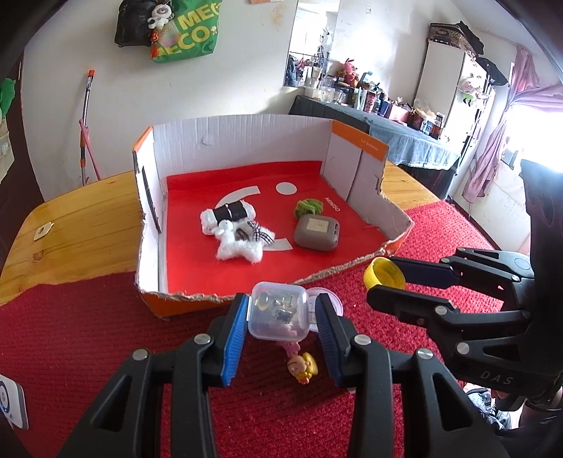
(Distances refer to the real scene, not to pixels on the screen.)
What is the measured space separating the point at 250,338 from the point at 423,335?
0.576ft

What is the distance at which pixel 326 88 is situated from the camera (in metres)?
1.04

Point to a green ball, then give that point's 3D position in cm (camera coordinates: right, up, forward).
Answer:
(309, 207), at (3.3, 4.5, 25.9)

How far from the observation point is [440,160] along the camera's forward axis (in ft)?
3.63

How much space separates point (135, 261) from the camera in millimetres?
203

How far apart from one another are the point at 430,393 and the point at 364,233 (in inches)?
9.18

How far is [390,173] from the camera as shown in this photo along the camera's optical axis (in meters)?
0.48

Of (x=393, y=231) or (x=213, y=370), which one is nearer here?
(x=213, y=370)

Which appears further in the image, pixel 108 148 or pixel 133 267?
pixel 108 148

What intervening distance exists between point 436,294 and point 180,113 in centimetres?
136.4

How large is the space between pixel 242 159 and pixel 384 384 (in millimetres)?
320

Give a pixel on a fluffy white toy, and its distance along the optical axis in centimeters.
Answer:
(239, 247), 21.0 centimeters

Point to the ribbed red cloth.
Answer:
[88,328]

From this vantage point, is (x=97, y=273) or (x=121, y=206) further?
(x=121, y=206)

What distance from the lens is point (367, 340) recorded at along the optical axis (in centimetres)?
7.7

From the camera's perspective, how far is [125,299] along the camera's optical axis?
0.17 meters

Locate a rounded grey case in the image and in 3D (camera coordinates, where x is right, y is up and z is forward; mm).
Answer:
(317, 233), at (38, 12, 231)

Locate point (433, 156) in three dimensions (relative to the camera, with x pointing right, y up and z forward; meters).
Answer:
(0.975, 0.568, 1.053)

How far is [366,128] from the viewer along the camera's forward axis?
2.501 feet

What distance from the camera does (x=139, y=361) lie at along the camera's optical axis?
0.194 feet

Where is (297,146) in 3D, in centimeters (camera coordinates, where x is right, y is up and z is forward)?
(2.4, 15.9, 32.2)

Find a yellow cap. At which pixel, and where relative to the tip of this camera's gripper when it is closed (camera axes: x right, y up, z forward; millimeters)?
(378, 273), offset (68, 15, 9)
